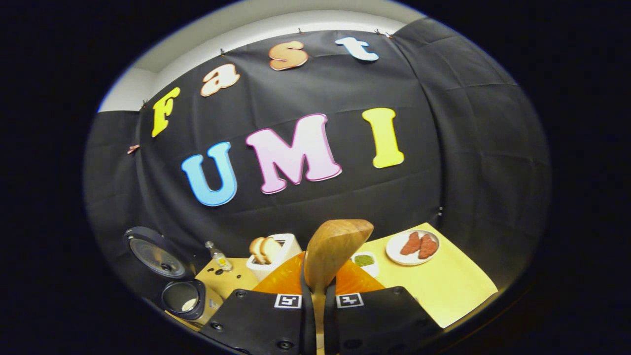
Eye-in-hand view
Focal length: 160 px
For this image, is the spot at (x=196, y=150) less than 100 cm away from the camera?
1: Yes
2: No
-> 1
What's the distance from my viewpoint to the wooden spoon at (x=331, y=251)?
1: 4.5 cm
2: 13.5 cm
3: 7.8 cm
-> 3
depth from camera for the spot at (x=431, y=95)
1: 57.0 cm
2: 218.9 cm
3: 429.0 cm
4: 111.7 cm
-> 1
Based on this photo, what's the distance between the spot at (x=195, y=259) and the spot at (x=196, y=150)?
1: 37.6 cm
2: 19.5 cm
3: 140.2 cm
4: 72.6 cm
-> 4
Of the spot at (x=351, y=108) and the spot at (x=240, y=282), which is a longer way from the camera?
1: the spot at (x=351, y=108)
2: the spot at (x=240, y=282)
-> 1
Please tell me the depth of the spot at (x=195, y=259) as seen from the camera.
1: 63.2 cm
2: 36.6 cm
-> 1
